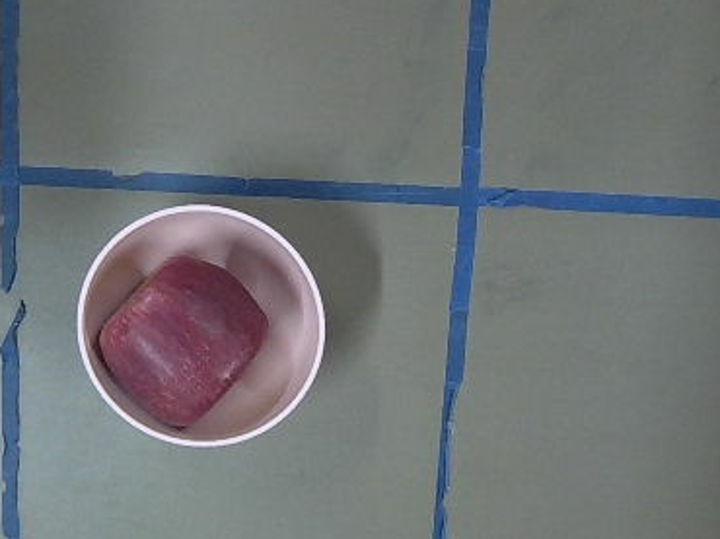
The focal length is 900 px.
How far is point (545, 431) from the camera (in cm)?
50.1
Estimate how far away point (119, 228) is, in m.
0.486
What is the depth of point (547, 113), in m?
0.475
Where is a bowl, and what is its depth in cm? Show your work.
Location: (226, 238)
Edge pixels: (76, 325), (324, 325)
Size in pixels = 324 - 76 = 248 px
Real size ≈ 11.9 cm
Distance from the camera = focal length * real size / size in pixels = 900 * 11.9 / 248 = 43.2 cm
